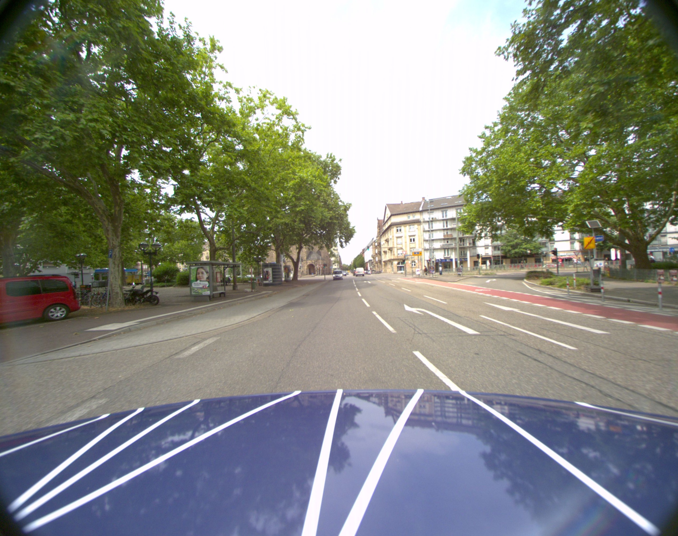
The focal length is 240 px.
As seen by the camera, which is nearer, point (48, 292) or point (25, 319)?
point (25, 319)

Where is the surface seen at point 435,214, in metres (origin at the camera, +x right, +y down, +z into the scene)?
(27.78, -16.39, 69.54)

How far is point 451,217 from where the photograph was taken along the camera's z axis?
67.7 m

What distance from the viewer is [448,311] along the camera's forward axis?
28.9 ft

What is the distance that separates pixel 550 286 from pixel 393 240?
5978 cm

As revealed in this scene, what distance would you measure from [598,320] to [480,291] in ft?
27.2

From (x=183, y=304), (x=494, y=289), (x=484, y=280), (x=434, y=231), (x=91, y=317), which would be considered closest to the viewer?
(x=91, y=317)

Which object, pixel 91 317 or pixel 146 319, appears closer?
pixel 146 319

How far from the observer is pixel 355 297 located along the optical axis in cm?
1483

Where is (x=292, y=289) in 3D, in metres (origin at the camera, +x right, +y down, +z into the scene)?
(-5.27, 2.03, 26.19)

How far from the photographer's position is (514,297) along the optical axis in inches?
468

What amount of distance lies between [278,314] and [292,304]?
3.10m

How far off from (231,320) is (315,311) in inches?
132

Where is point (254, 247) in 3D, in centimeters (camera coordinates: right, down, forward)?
(-1420, -381, 3958)

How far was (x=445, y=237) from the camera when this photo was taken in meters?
68.5

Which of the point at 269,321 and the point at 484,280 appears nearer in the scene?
the point at 269,321

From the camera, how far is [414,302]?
11.1 metres

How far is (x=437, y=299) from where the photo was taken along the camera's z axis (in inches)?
463

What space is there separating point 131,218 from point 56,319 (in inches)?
633

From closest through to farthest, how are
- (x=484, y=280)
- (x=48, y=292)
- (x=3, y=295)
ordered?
(x=3, y=295) < (x=48, y=292) < (x=484, y=280)

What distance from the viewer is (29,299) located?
338 inches

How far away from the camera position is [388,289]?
1880 cm

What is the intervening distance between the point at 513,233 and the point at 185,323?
7134 centimetres
